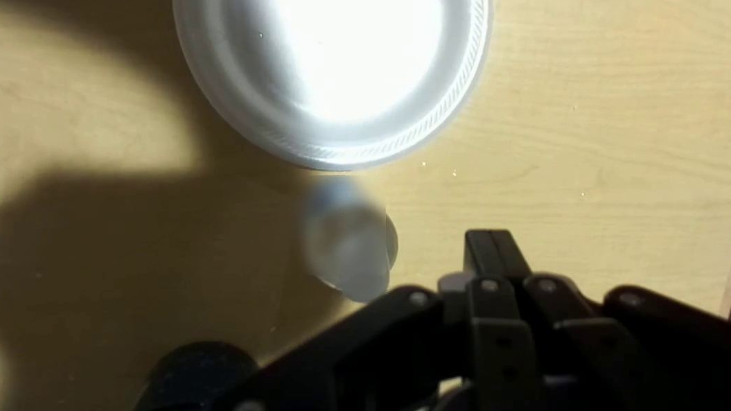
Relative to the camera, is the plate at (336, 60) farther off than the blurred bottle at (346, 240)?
yes
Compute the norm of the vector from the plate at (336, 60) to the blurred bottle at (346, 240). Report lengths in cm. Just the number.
15.1
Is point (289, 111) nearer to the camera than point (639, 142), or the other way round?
point (289, 111)
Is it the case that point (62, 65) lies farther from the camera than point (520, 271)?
yes
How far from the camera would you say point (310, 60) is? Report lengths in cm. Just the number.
37.4
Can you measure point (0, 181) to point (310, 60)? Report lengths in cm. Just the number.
22.6
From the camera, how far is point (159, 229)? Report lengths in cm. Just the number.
38.5
